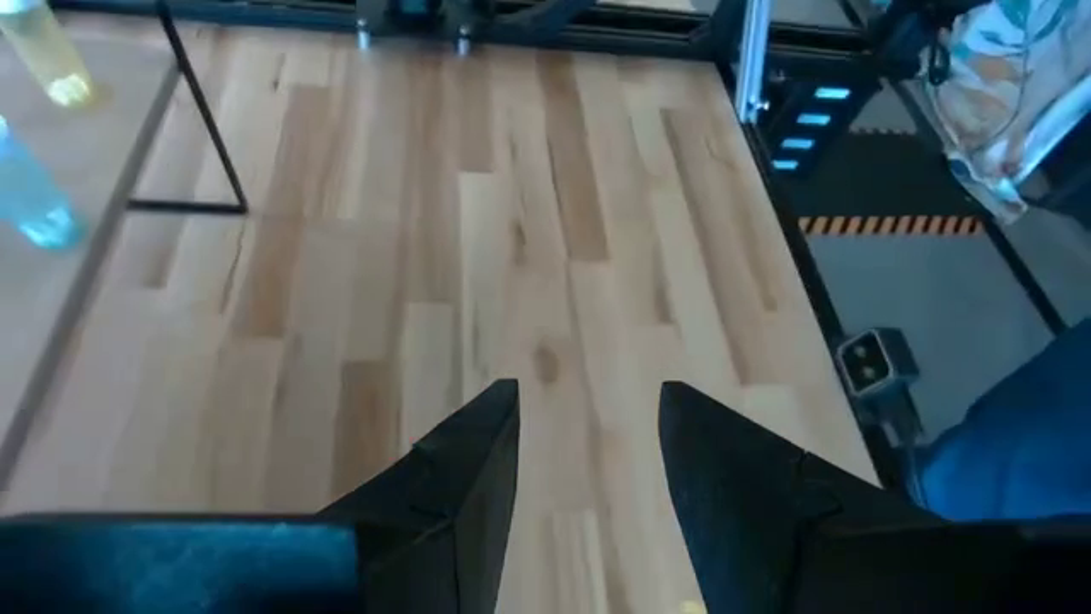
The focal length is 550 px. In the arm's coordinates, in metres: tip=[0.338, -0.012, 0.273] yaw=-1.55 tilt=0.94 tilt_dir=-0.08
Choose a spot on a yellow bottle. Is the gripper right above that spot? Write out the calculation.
Yellow bottle: at (31, 31)
Spot straight below the gripper: (503, 592)
Error right in the image ≈ -0.284 m
Error up in the image ≈ 0.250 m
Image right, in the arm's axes = (cos(yaw), sin(yaw)) = (cos(-1.55), sin(-1.55)) = (0.021, -1.000)
Image up, in the arm's axes = (-sin(yaw), cos(yaw)) = (1.000, 0.021)
Move = error right × image right + error up × image up = -0.284 × (0.021, -1.000) + 0.250 × (1.000, 0.021) = (0.244, 0.289) m
Goal = tip + move = (0.338, -0.012) + (0.244, 0.289) = (0.582, 0.277) m
Length of the move = √(0.244² + 0.289²) = 0.378 m
Lined up (within 0.02 m)? 0.378 ≥ 0.02, so no
